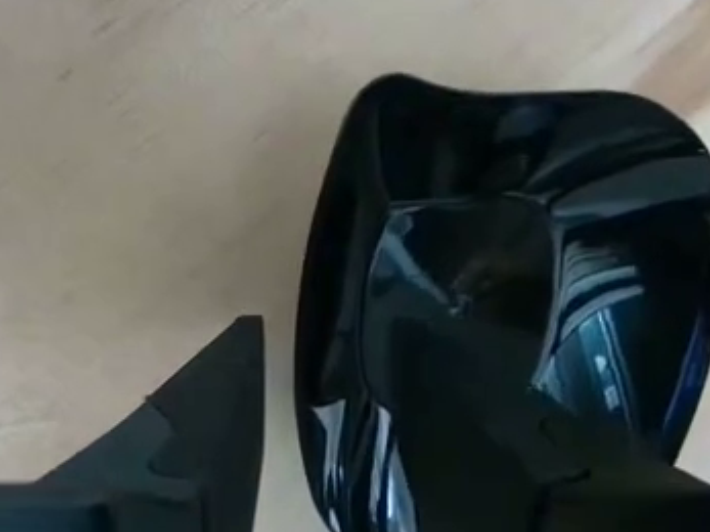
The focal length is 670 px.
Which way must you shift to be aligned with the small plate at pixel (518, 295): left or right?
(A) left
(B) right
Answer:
(B) right
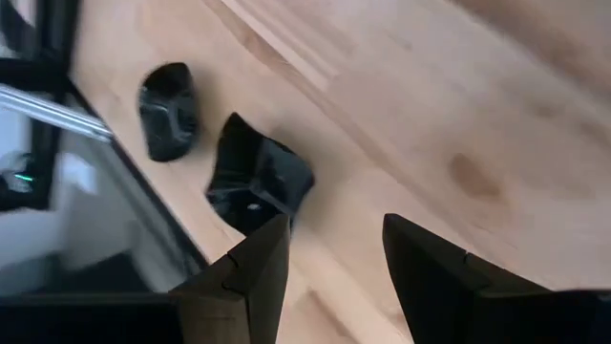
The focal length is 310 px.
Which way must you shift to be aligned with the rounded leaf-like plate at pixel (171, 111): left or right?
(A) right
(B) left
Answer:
(B) left
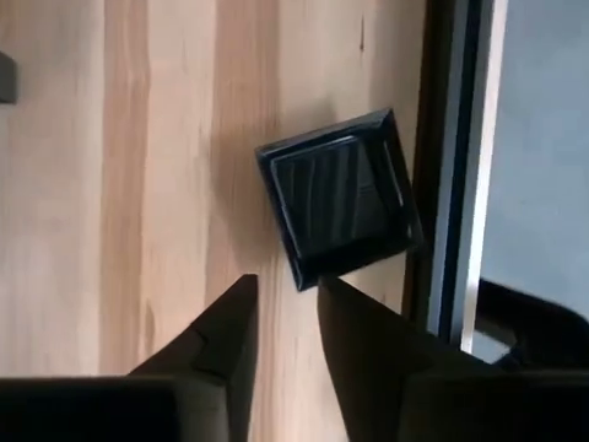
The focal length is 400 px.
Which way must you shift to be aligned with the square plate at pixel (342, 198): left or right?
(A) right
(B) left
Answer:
(A) right
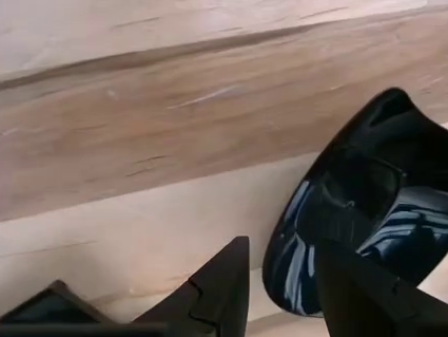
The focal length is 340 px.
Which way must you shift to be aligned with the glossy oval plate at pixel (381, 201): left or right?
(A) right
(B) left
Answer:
(A) right
